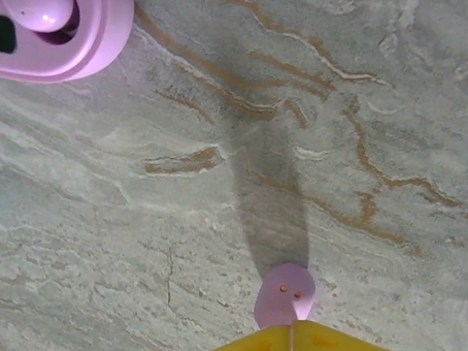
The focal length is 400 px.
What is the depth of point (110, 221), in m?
0.125
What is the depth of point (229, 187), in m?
0.113
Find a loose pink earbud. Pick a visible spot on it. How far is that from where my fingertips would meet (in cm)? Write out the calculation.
Where the fingertips would meet: pixel (292, 343), depth ≈ 9.3 cm
Loose pink earbud: pixel (287, 295), depth ≈ 11.2 cm
Forward = object depth − fingertip depth = 11.2 − 9.3 = 1.9 cm
Right of the fingertips ≈ -0.1 cm
Down from the fingertips ≈ -0.6 cm
Straight-line distance = √(forward² + right² + down²) = √(1.9² + (-0.1)² + (-0.6)²) = 2.0 cm
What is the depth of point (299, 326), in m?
0.087
